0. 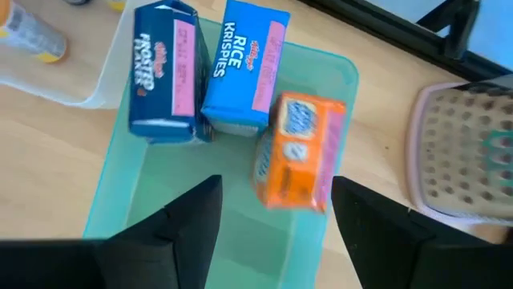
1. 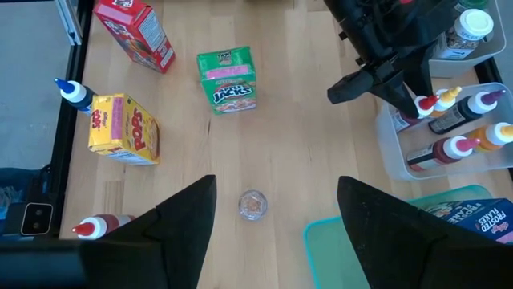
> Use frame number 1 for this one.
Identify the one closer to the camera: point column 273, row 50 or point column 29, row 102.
Looks like point column 273, row 50.
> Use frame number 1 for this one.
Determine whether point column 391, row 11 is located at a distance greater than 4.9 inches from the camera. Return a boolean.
true
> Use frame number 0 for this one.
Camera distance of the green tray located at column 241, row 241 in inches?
About 10.7 inches.
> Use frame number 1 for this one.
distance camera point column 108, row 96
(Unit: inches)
Somewhere near 12.6 inches.
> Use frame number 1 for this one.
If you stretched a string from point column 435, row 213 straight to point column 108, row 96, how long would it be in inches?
~17.7 inches
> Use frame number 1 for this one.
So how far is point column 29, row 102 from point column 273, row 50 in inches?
About 59.0 inches.
